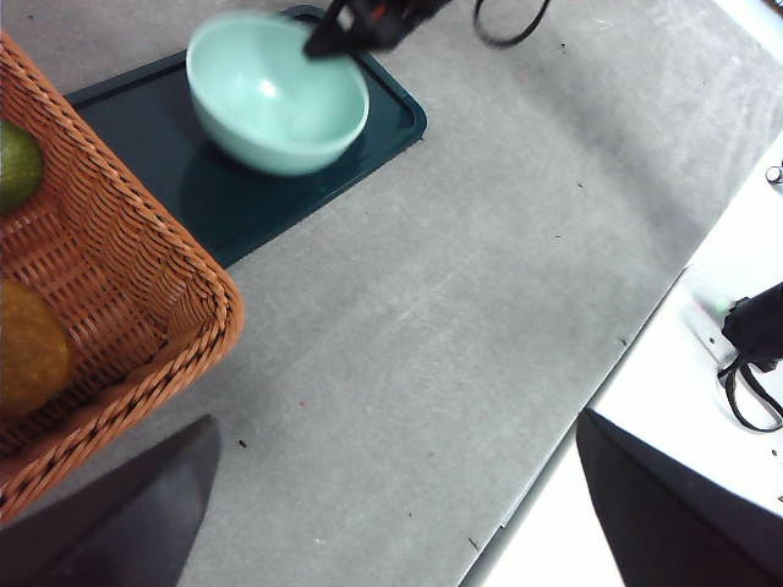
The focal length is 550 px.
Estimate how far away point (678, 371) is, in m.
0.483
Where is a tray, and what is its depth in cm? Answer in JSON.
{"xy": [235, 208], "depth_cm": 39.9}
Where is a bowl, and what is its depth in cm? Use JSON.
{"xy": [284, 110], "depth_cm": 44.0}
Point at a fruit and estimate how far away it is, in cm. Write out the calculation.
Pixel: (20, 153)
Edges: (21, 129), (21, 203)
Apparent size = 203 − 129 = 74 px
Physical size ≈ 4.2 cm
Distance from the camera = focal length × physical size ÷ apparent size = 550 × 4.2 ÷ 74 = 31.2 cm
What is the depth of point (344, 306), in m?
0.398
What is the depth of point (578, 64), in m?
0.632
